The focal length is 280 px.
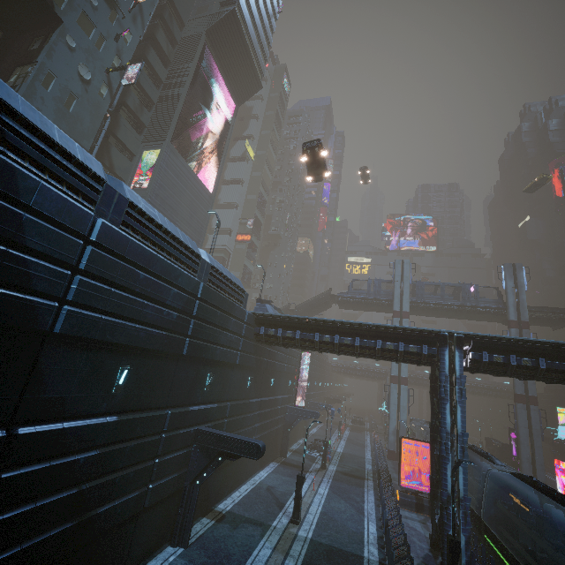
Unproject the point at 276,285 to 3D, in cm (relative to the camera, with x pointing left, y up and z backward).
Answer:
(147, -79, -7225)

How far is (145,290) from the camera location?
10602 millimetres

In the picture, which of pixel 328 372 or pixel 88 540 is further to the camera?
pixel 328 372

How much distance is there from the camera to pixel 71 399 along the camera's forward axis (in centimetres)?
838

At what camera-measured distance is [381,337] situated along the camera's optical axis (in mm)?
18188

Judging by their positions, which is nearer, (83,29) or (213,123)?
(83,29)

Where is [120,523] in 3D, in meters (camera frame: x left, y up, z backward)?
(5.96, -8.85, -10.40)

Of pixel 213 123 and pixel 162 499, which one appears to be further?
pixel 213 123

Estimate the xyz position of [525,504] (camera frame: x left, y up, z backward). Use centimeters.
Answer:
(-1051, -960, -1221)

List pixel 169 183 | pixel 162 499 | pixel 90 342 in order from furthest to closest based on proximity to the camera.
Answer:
pixel 169 183
pixel 162 499
pixel 90 342

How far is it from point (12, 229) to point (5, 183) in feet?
3.45

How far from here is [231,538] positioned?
14.2 meters

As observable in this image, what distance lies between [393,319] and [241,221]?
120 ft

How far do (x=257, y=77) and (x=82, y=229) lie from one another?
3949 centimetres

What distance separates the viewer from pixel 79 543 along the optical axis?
8688 millimetres

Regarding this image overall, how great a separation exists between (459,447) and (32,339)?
63.7 ft

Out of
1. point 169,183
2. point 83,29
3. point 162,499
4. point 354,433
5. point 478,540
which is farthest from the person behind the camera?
point 354,433

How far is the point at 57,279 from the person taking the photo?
7637 mm

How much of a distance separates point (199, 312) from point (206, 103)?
137 feet

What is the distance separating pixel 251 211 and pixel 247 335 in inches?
1774

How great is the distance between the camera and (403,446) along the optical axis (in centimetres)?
3525

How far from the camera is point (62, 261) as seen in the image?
7746 mm

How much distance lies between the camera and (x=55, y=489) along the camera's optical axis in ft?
25.9
